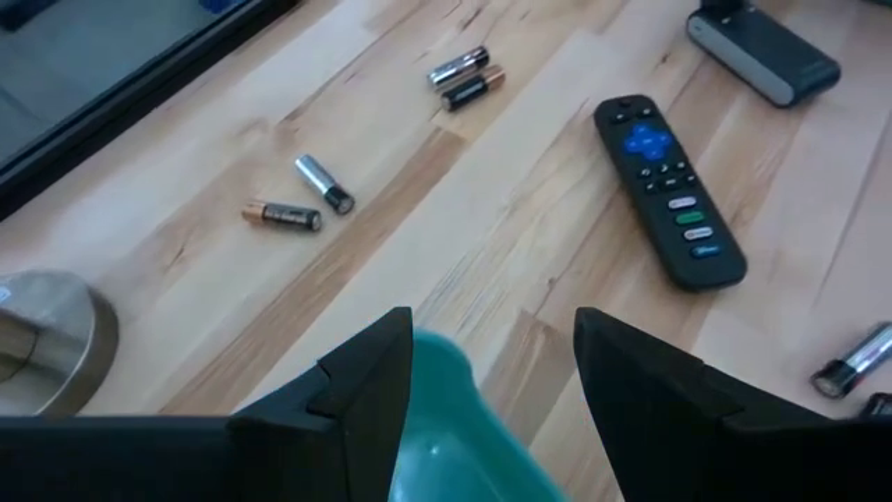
From the fingertips, the distance to the black-and-silver battery at <311, 169> comes to 9 inches.
